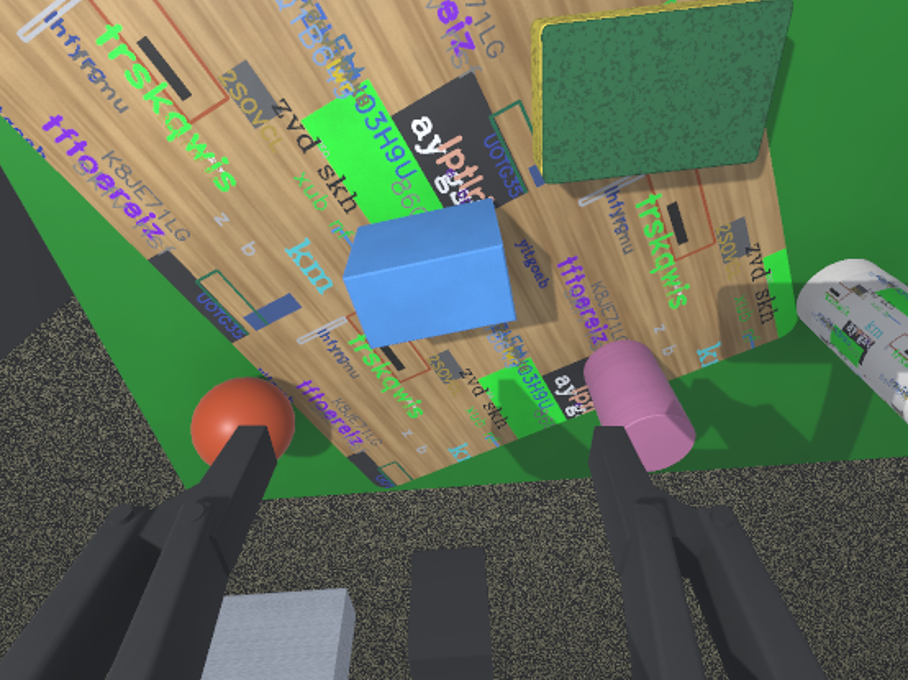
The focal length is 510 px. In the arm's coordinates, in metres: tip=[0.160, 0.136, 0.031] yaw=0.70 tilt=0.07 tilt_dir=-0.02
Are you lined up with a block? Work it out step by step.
Block: at (430, 274)
Spot straight below the gripper: (433, 266)
Offset right in the picture ≈ -0.002 m
Offset up in the picture ≈ -0.004 m
Picture right, in the arm's axes = (cos(yaw), sin(yaw)) = (cos(0.70), sin(0.70)) = (0.765, 0.644)
Picture up, in the arm's axes = (-sin(yaw), cos(yaw)) = (-0.644, 0.765)
Move = offset right × picture right + offset up × picture up = -0.002 × (0.765, 0.644) + (-0.004) × (-0.644, 0.765) = (0.001, -0.004) m
New position = tip + move = (0.160, 0.136) + (0.001, -0.004) = (0.161, 0.132) m
Length of the move = √(0.001² + (-0.004)²) = 0.004 m
Lined up (within 0.02 m)? 0.004 < 0.02, so yes
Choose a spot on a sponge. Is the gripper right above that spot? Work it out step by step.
Sponge: at (654, 87)
Spot straight below the gripper: (433, 266)
Offset right in the picture ≈ 0.089 m
Offset up in the picture ≈ 0.065 m
Picture right, in the arm's axes = (cos(yaw), sin(yaw)) = (cos(0.70), sin(0.70)) = (0.765, 0.644)
Picture up, in the arm's axes = (-sin(yaw), cos(yaw)) = (-0.644, 0.765)
Move = offset right × picture right + offset up × picture up = 0.089 × (0.765, 0.644) + 0.065 × (-0.644, 0.765) = (0.026, 0.107) m
New position = tip + move = (0.160, 0.136) + (0.026, 0.107) = (0.186, 0.243) m
Length of the move = √(0.026² + 0.107²) = 0.110 m
Lined up (within 0.02 m)? 0.110 ≥ 0.02, so no
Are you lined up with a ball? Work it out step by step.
Ball: at (241, 410)
Spot straight below the gripper: (433, 266)
Offset right in the picture ≈ -0.108 m
Offset up in the picture ≈ -0.093 m
Picture right, in the arm's axes = (cos(yaw), sin(yaw)) = (cos(0.70), sin(0.70)) = (0.765, 0.644)
Picture up, in the arm's axes = (-sin(yaw), cos(yaw)) = (-0.644, 0.765)
Move = offset right × picture right + offset up × picture up = -0.108 × (0.765, 0.644) + (-0.093) × (-0.644, 0.765) = (-0.023, -0.141) m
New position = tip + move = (0.160, 0.136) + (-0.023, -0.141) = (0.137, -0.005) m
Length of the move = √((-0.023)² + (-0.141)²) = 0.143 m
Lined up (within 0.02 m)? 0.143 ≥ 0.02, so no
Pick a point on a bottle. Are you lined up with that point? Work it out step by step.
Bottle: at (907, 354)
Spot straight below the gripper: (433, 266)
Offset right in the picture ≈ 0.219 m
Offset up in the picture ≈ -0.044 m
Picture right, in the arm's axes = (cos(yaw), sin(yaw)) = (cos(0.70), sin(0.70)) = (0.765, 0.644)
Picture up, in the arm's axes = (-sin(yaw), cos(yaw)) = (-0.644, 0.765)
Move = offset right × picture right + offset up × picture up = 0.219 × (0.765, 0.644) + (-0.044) × (-0.644, 0.765) = (0.196, 0.107) m
New position = tip + move = (0.160, 0.136) + (0.196, 0.107) = (0.356, 0.243) m
Length of the move = √(0.196² + 0.107²) = 0.223 m
Lined up (within 0.02 m)? 0.223 ≥ 0.02, so no
